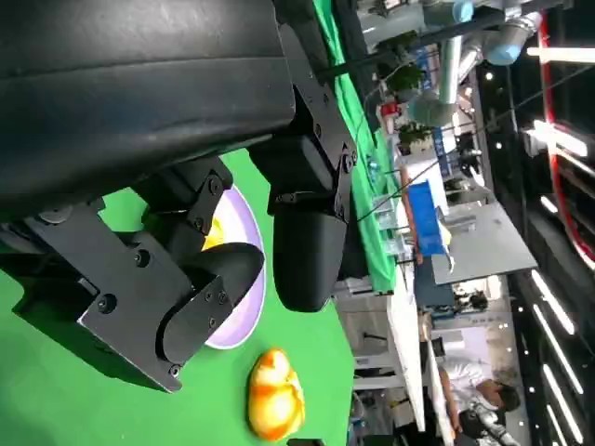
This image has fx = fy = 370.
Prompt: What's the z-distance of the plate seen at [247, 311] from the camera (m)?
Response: That's 0.44 m.

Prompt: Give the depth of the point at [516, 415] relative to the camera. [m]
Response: Maybe 4.76 m.

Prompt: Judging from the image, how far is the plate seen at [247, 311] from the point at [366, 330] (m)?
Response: Around 3.07 m, point to point.

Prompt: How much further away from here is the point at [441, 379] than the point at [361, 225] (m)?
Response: Around 1.48 m deeper.

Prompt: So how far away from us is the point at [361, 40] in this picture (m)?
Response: 1.30 m, roughly.

